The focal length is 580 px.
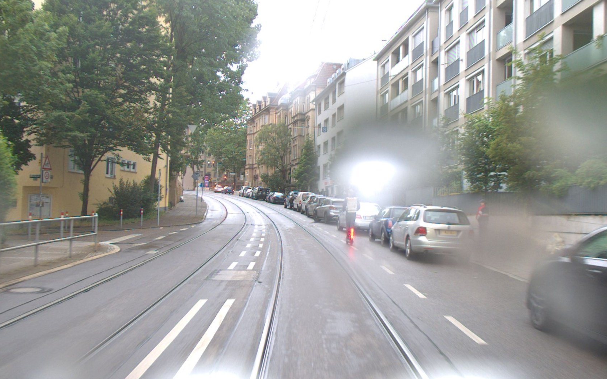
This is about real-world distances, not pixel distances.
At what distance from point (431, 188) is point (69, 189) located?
69.0 feet

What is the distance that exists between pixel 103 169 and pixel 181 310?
32567 mm

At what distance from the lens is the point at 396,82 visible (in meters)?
52.8

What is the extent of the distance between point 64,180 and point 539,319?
32037 mm

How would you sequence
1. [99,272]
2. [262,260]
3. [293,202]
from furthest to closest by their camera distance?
[293,202] > [262,260] > [99,272]

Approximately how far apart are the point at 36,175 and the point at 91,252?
20.0 m

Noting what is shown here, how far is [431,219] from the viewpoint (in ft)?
50.2

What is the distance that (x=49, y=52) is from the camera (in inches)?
870

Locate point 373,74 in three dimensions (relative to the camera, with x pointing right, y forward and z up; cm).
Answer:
(810, 6680, 1264)

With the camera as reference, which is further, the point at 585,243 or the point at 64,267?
the point at 64,267

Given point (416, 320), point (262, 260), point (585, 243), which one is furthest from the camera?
point (262, 260)

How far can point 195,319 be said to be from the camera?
7416 mm

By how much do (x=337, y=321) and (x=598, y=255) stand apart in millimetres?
3167

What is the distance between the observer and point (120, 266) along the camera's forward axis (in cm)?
1265

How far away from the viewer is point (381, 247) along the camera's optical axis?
1966cm

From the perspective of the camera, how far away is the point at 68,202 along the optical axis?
34.9 meters

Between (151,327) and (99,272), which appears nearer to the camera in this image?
(151,327)

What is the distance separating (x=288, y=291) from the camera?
964 centimetres

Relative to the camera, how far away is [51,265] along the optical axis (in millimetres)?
12479

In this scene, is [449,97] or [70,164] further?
[449,97]

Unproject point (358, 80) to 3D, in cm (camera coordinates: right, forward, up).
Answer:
(636, 6649, 1197)

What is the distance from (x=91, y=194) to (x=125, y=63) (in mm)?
8594

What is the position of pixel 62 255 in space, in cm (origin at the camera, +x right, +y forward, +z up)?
(-595, 1459, -155)
